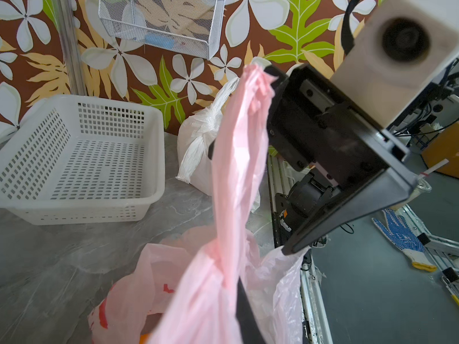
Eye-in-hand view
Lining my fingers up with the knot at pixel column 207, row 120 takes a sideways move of 0.04 m to the left.
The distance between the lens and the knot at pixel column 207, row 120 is 0.49 m.
